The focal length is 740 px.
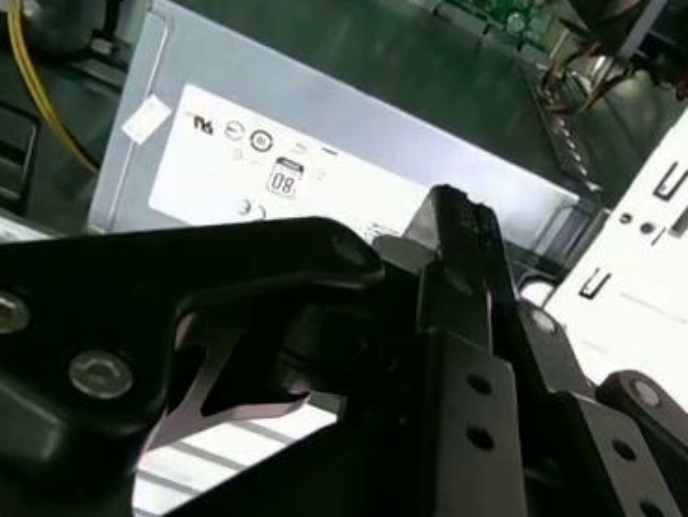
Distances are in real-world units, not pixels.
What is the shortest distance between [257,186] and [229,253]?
124 millimetres

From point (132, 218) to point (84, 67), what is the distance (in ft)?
0.555

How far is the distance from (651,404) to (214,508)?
0.244 ft

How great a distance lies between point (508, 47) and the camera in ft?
1.125

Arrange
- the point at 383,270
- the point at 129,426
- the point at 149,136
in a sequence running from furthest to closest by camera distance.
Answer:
the point at 149,136 → the point at 383,270 → the point at 129,426

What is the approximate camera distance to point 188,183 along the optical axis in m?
0.227

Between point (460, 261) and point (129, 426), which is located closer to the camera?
point (129, 426)

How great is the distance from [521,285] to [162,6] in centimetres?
12.8

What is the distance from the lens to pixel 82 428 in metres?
0.070

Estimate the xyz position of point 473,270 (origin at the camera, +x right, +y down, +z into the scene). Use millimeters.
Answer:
(23, 2, 128)

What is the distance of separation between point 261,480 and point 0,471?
2.5cm

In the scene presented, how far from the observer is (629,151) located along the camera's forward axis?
251mm

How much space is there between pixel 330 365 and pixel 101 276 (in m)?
0.038

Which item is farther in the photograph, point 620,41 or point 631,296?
point 631,296

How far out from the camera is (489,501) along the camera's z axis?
73 mm

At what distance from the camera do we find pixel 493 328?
125 mm

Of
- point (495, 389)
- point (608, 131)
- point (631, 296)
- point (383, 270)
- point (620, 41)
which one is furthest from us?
point (631, 296)

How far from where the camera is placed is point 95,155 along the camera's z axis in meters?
0.310

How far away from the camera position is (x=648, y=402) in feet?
0.371

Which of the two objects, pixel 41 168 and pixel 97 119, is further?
pixel 97 119

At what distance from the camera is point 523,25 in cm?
32.9

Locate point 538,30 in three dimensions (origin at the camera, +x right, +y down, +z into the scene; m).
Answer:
(0.088, -0.103, 0.330)

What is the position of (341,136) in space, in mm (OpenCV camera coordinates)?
(0, -35, 215)
